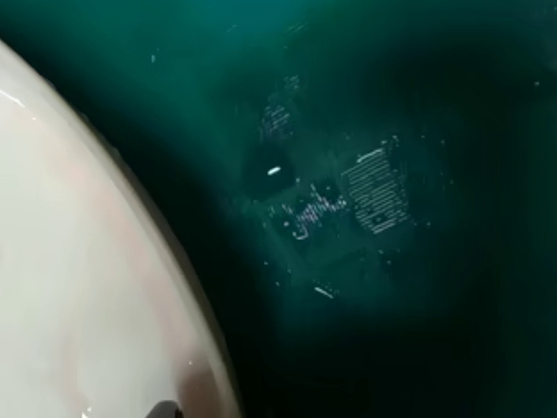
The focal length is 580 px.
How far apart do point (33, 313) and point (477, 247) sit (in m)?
0.07

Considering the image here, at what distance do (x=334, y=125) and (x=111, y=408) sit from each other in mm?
61

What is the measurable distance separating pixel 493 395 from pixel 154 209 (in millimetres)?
59

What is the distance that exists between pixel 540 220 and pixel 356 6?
0.04 m

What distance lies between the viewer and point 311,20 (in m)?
0.09

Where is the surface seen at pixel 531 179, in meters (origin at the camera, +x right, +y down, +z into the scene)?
(0.034, -0.004, 0.083)

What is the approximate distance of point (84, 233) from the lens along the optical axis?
0.313 feet

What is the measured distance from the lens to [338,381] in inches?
3.69

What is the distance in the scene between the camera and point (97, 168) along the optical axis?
3.66 inches

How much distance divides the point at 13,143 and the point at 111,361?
0.04m

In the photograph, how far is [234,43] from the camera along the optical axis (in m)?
0.09

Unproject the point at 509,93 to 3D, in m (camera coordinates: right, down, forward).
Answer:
(0.031, -0.016, 0.083)

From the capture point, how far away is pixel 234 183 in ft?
0.31

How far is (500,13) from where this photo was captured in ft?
0.27

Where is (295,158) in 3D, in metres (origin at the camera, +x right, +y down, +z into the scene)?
(0.002, -0.008, 0.091)

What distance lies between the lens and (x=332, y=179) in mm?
90

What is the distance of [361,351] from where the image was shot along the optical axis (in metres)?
0.09
